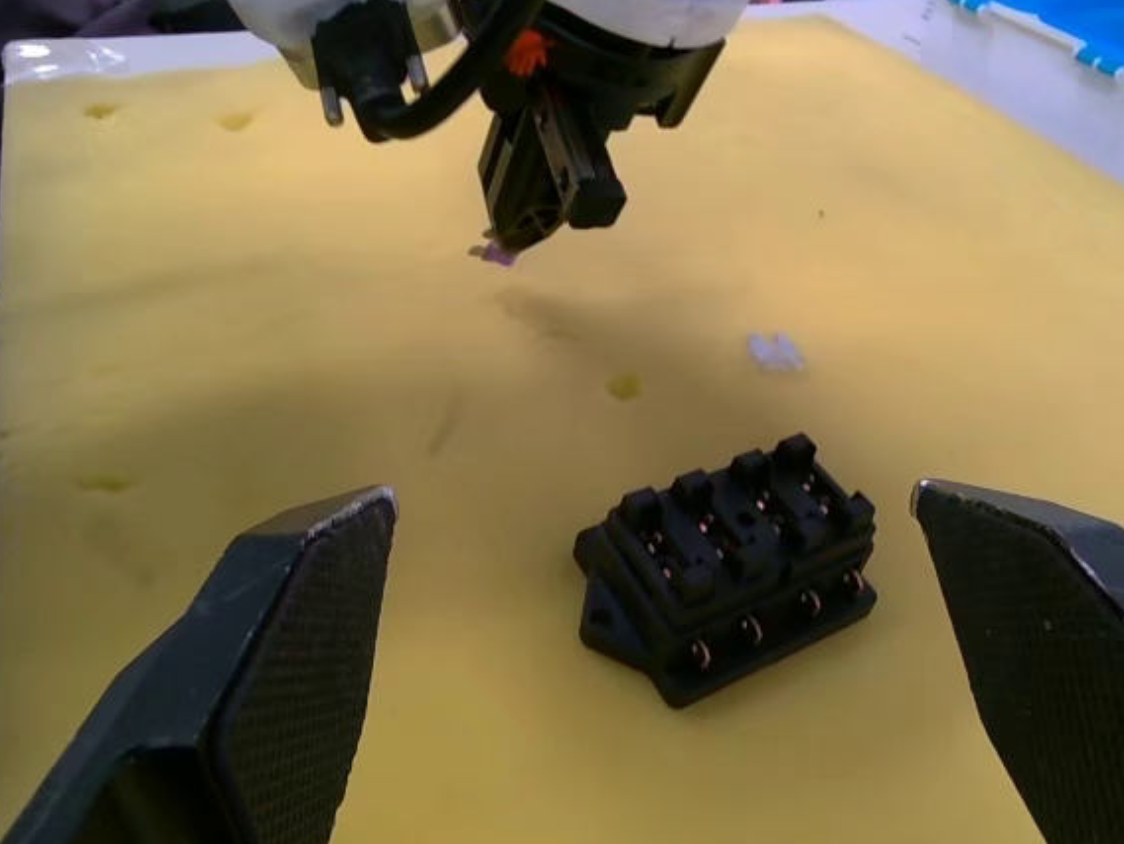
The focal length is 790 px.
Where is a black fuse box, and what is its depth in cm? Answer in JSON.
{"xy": [722, 570], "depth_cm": 18.3}
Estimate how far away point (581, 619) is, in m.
0.199
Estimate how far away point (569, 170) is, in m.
0.195
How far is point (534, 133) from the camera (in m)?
0.217
